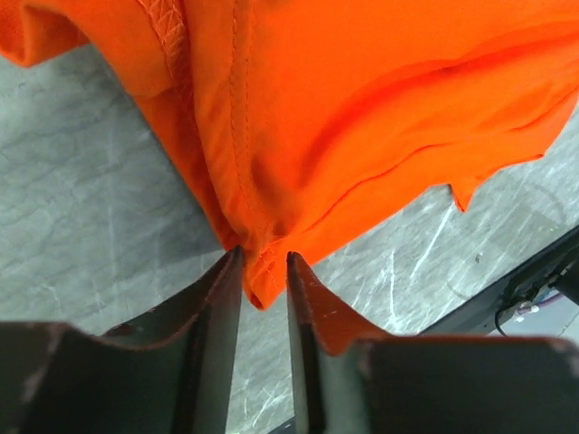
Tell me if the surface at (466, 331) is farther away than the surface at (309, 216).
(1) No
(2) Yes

2

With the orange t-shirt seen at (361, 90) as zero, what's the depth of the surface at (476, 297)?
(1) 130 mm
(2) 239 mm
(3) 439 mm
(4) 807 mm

2

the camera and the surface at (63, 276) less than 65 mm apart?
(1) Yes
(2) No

2

